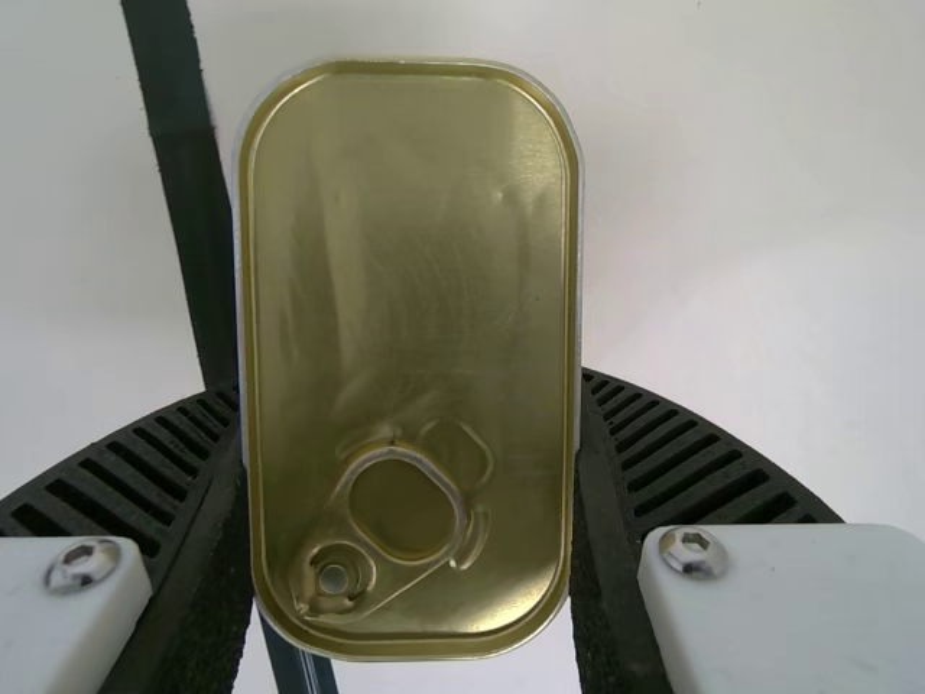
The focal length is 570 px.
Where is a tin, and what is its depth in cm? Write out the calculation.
Position in the image: (412, 259)
Endpoints: (407, 60), (412, 659)
Size in the image = sqrt((412 - 407)^2 + (659 - 60)^2) = 599 px
Real size ≈ 9.4 cm
Distance = focal length * real size / size in the image = 570 * 9.4 / 599 = 8.9 cm
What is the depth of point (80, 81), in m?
0.17
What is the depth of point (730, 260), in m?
0.18
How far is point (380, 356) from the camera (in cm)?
8.8
